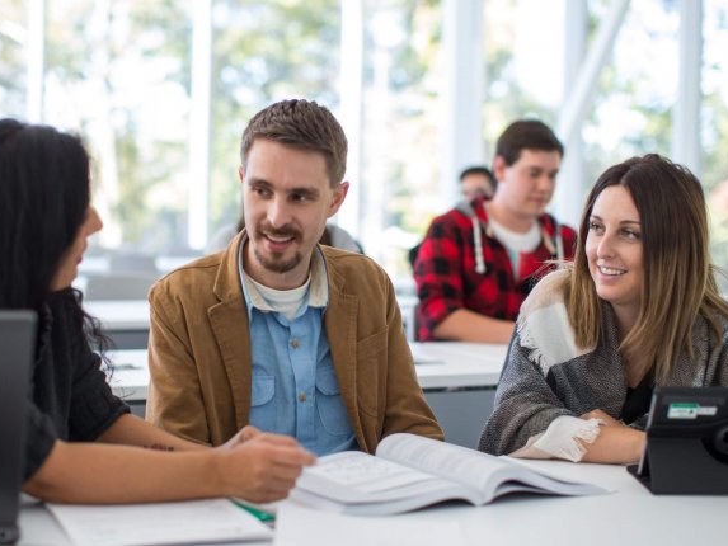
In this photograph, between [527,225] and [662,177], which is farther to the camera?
[527,225]

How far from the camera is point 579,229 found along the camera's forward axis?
2.38m

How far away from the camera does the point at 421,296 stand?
4.05m

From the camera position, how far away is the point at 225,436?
225cm

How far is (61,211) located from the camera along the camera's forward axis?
152cm

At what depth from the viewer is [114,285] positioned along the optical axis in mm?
4725

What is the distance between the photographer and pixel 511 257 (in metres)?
4.10

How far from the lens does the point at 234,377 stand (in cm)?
222

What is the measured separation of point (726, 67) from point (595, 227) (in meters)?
5.13

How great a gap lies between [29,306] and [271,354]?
0.83m

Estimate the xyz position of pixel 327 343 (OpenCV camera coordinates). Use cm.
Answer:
(-8, 15, 233)

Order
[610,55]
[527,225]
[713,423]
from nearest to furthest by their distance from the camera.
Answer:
1. [713,423]
2. [527,225]
3. [610,55]

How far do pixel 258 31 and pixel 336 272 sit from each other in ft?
18.4

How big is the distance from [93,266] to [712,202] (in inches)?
160

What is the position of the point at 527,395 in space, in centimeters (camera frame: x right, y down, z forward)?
(33, 25, 225)

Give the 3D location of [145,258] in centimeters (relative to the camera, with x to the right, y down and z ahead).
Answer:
(-136, -9, 690)

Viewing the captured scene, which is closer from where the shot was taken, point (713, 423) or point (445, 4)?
point (713, 423)

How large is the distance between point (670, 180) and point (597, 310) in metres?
0.31

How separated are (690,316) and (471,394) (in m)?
0.95

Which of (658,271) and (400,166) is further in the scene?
(400,166)

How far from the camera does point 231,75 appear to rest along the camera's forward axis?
7681 millimetres

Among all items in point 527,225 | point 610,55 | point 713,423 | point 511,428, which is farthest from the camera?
point 610,55

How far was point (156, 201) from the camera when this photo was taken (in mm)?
7718
